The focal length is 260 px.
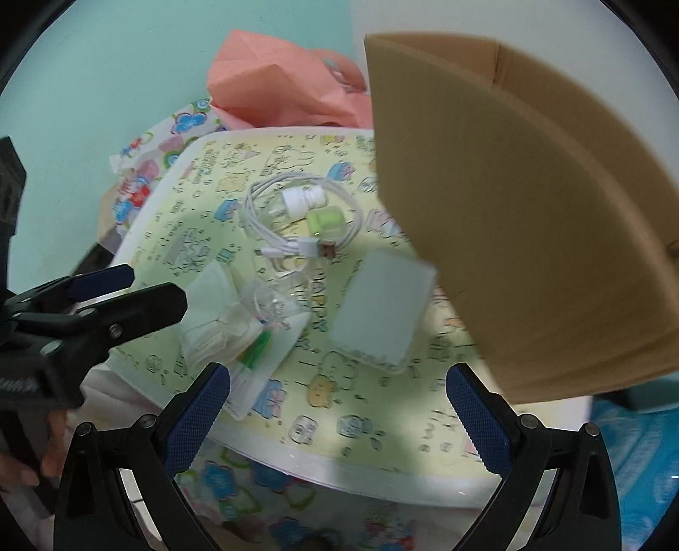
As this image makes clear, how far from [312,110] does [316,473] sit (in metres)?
0.41

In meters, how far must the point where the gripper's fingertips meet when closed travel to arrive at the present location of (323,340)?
0.08

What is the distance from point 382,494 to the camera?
15.4 cm

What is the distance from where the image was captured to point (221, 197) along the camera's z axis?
0.29m

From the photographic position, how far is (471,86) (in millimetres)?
74

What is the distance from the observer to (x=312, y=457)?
171mm

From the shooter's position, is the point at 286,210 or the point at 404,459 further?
the point at 286,210

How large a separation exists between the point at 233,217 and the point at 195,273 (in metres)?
0.08

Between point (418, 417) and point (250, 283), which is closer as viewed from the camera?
point (418, 417)

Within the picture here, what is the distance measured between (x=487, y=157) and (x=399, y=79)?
0.07 m

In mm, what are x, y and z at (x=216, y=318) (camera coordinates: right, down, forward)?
(-101, 25, 202)

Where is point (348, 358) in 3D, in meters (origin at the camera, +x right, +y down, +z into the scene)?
(0.009, 0.055, 0.200)

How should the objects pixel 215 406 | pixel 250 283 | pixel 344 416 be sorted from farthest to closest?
pixel 250 283 → pixel 344 416 → pixel 215 406

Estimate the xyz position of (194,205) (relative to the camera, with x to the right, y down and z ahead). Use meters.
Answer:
(-0.185, -0.108, 0.291)

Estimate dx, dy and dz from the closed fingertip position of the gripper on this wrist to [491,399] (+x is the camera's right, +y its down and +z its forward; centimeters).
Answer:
(5.2, 0.2, -5.7)

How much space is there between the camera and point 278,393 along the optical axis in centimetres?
19.4

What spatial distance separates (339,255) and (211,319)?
0.414 ft

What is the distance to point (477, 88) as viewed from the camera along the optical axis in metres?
0.07

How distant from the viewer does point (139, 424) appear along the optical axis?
0.06m

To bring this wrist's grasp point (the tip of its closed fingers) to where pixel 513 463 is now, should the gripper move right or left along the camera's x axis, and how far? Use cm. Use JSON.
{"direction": "right", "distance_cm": 4.7}

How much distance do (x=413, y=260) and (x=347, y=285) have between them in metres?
0.06

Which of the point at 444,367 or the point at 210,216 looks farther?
the point at 210,216

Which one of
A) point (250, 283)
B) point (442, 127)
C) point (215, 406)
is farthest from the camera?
point (250, 283)

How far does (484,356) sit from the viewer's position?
18.0 centimetres

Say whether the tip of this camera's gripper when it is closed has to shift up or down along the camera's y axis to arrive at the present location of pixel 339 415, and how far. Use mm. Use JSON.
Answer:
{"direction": "down", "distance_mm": 60}

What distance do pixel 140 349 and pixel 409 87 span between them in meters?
0.33

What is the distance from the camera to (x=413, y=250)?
23.1 cm
